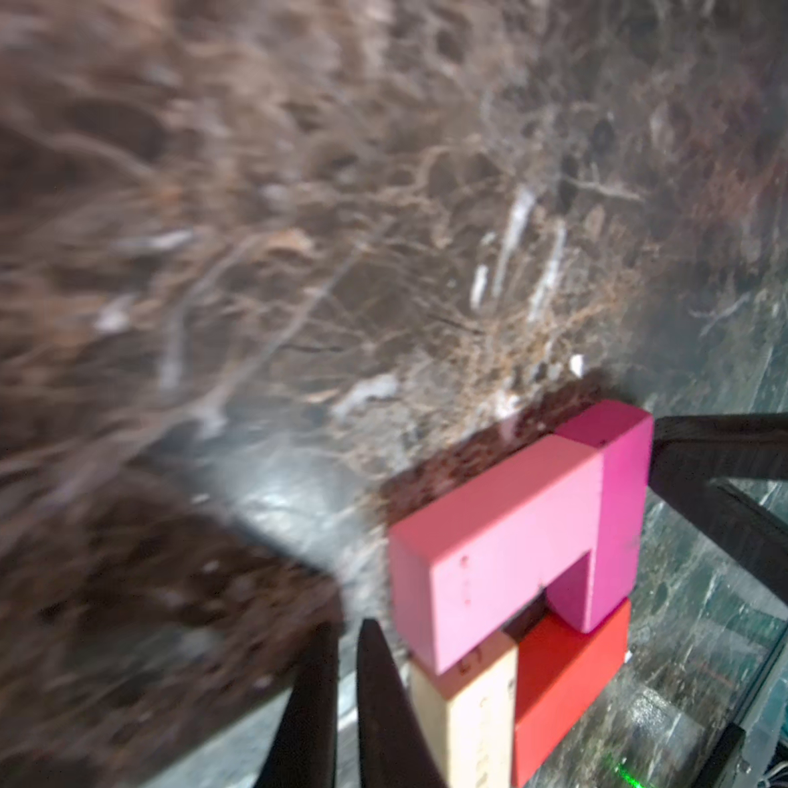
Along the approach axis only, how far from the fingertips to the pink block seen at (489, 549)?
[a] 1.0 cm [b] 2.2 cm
[a]
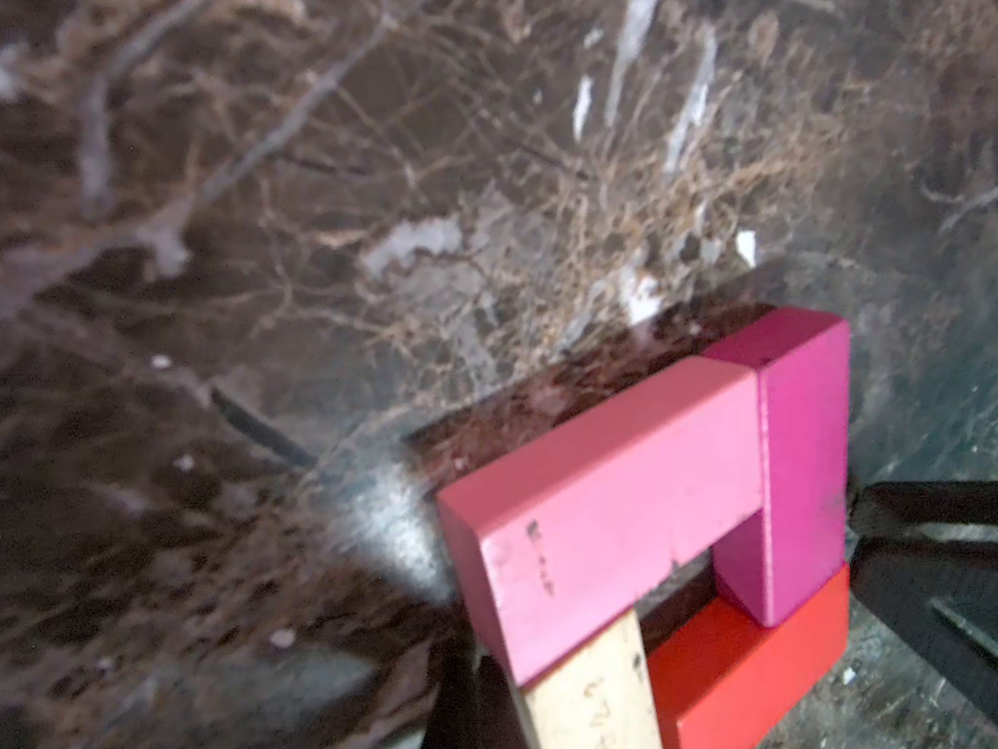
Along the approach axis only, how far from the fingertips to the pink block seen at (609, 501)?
0.5 cm
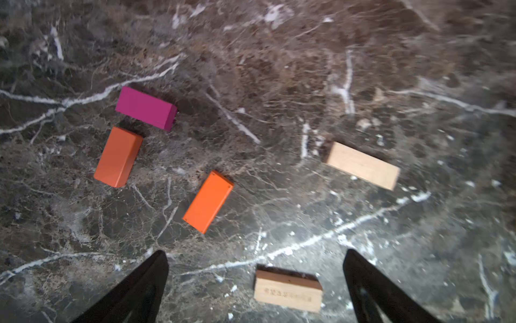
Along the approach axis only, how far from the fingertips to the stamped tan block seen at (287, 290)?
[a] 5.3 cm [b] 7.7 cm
[a]
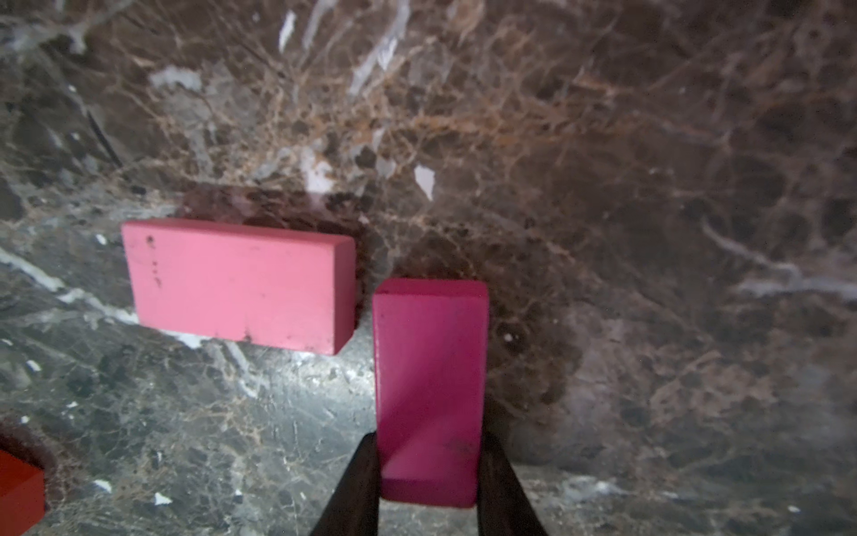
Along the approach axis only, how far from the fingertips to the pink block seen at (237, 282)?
0.7 cm
